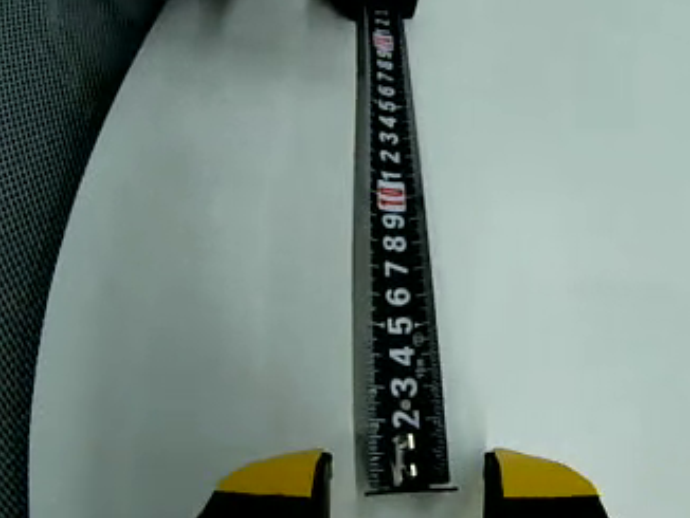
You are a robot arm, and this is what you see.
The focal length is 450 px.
In terms of depth, which comes first from the camera: the end hook at pixel column 407, row 481 or pixel column 424, row 132? Reply in plain English.
Of the end hook at pixel column 407, row 481 and pixel column 424, row 132, the lower depth value goes to the end hook at pixel column 407, row 481.
Going by depth from the camera, is pixel column 47, row 311 the nearer one relative to pixel column 43, row 149?
yes
Which would the camera see as farther away: pixel column 73, row 252 or pixel column 665, row 286? Reply in plain English.
For pixel column 73, row 252 versus pixel column 665, row 286, the deeper object is pixel column 73, row 252.
